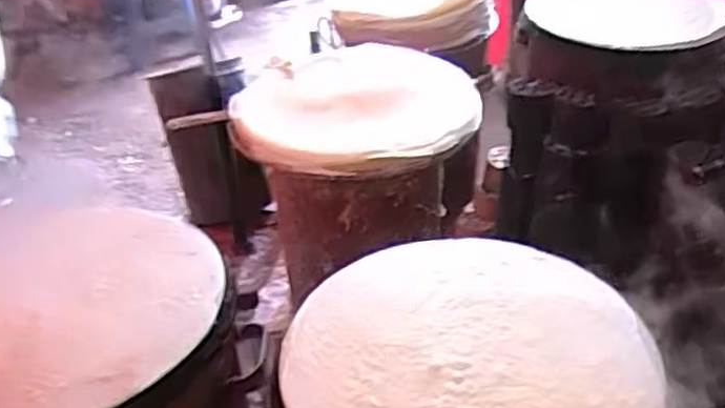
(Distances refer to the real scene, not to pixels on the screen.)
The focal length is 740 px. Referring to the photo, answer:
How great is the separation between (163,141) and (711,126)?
1856 millimetres

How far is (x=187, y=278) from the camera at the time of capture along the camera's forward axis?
0.868m

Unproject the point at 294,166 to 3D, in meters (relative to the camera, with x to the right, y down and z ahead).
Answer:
(-0.097, -0.053, 1.070)

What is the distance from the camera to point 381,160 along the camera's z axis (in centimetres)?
104.6

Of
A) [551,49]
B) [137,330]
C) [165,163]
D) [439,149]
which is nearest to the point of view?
[137,330]

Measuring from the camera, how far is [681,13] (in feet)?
5.071

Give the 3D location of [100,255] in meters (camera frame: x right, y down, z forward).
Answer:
(-0.321, 0.063, 0.907)

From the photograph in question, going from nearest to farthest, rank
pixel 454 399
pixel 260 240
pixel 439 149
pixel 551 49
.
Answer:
pixel 454 399 → pixel 439 149 → pixel 551 49 → pixel 260 240

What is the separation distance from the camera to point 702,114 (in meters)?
1.385

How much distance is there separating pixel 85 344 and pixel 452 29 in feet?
4.251

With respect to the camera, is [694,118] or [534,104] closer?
[694,118]

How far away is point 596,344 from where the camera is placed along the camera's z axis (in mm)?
753

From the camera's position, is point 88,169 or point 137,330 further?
point 88,169

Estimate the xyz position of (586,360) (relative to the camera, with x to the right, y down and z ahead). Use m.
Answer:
(0.223, 0.155, 0.731)

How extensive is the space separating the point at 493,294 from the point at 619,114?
29.88 inches

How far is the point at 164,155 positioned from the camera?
2.667 meters

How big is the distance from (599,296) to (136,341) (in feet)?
1.664

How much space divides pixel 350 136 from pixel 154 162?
5.503 ft

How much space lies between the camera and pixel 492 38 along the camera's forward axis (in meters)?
1.877

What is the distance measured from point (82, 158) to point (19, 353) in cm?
214.0

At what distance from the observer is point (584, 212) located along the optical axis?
5.050 feet

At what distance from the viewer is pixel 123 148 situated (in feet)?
9.105
